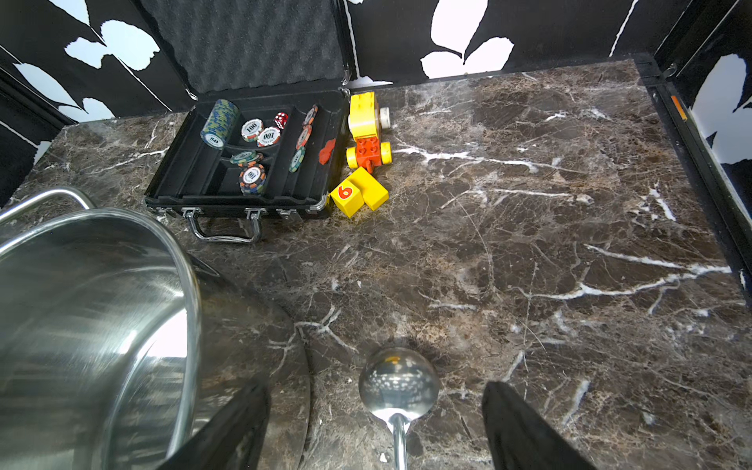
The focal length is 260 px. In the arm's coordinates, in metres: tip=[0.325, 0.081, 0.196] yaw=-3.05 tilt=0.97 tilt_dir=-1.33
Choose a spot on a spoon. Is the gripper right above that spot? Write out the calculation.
Spoon: at (398, 384)
Spot straight below the gripper: (410, 393)
Offset right in the image ≈ -0.010 m
Offset up in the image ≈ 0.006 m
Image right, in the arm's axes = (cos(yaw), sin(yaw)) = (cos(-3.05), sin(-3.05)) = (-0.996, -0.091)
Image up, in the arm's axes = (-sin(yaw), cos(yaw)) = (0.091, -0.996)
Move = offset right * image right + offset up * image up = -0.010 * (-0.996, -0.091) + 0.006 * (0.091, -0.996) = (0.011, -0.005) m
Goal = tip + move = (0.325, 0.081) + (0.011, -0.005) = (0.336, 0.076) m
Length of the move = sqrt(0.011^2 + (-0.005)^2) = 0.012 m
Lined up (within 0.02 m)? 0.012 < 0.02, so yes
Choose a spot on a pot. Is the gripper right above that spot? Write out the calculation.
Pot: at (134, 340)
Spot straight below the gripper: (410, 393)
Offset right in the image ≈ -0.302 m
Offset up in the image ≈ 0.046 m
Image right, in the arm's axes = (cos(yaw), sin(yaw)) = (cos(-3.05), sin(-3.05)) = (-0.996, -0.091)
Image up, in the arm's axes = (-sin(yaw), cos(yaw)) = (0.091, -0.996)
Move = offset right * image right + offset up * image up = -0.302 * (-0.996, -0.091) + 0.046 * (0.091, -0.996) = (0.305, -0.018) m
Goal = tip + move = (0.325, 0.081) + (0.305, -0.018) = (0.630, 0.063) m
Length of the move = sqrt(0.305^2 + (-0.018)^2) = 0.306 m
Lined up (within 0.02 m)? 0.306 >= 0.02, so no
